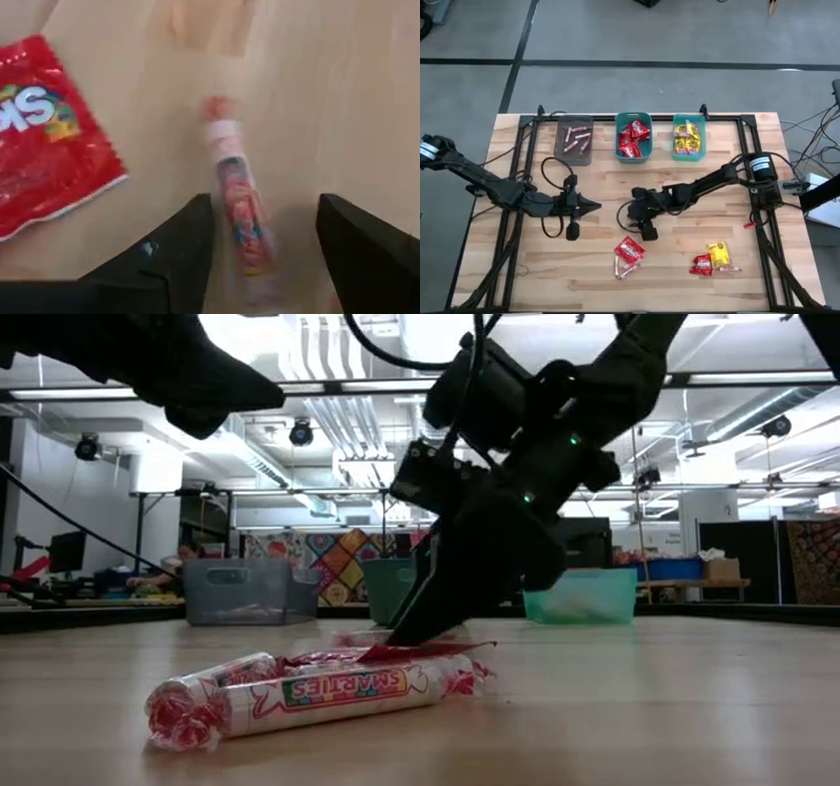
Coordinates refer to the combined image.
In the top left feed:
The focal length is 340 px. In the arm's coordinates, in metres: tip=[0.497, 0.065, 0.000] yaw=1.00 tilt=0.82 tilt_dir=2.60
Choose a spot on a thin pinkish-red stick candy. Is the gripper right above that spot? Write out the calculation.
Thin pinkish-red stick candy: pixel (243, 214)
Where the gripper would land: (275, 214)
Error right in the picture ≈ -0.010 m
Error up in the picture ≈ -0.001 m
Picture right, in the arm's axes = (cos(yaw), sin(yaw)) = (cos(1.00), sin(1.00)) = (0.540, 0.841)
Picture up, in the arm's axes = (-sin(yaw), cos(yaw)) = (-0.841, 0.540)
Move = error right × picture right + error up × picture up = -0.010 × (0.540, 0.841) + (-0.001) × (-0.841, 0.540) = (-0.005, -0.009) m
Goal = tip + move = (0.497, 0.065) + (-0.005, -0.009) = (0.492, 0.056) m
Distance to move = √((-0.005)² + (-0.009)²) = 0.010 m
Lined up (within 0.02 m)? 0.010 < 0.02, so yes
